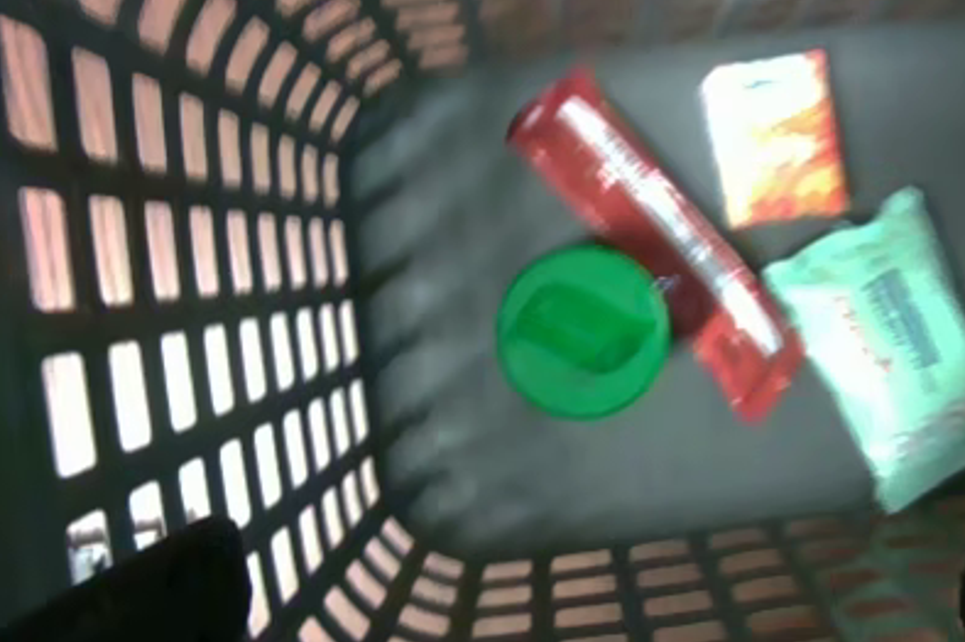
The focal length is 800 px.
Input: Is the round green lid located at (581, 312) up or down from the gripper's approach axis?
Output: Down
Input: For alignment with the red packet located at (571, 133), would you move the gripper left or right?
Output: Left
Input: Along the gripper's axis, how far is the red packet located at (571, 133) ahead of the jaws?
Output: 285 millimeters
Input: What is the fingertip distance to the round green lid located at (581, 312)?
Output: 204 millimeters
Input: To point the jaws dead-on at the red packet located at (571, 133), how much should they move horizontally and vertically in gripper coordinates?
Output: Left by 13 millimeters and down by 26 millimeters
